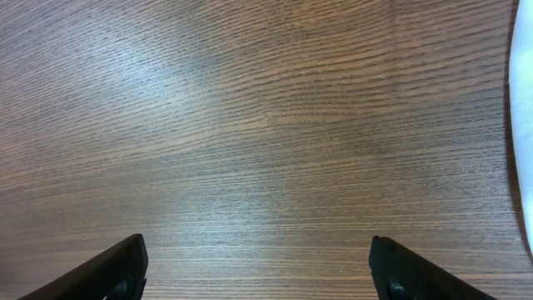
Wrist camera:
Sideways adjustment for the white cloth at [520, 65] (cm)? right 12.2 cm
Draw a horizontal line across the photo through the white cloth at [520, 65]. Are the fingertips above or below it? below
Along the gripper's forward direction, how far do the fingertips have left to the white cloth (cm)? 6.1 cm
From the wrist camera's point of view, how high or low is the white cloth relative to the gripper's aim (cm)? up 5.4 cm
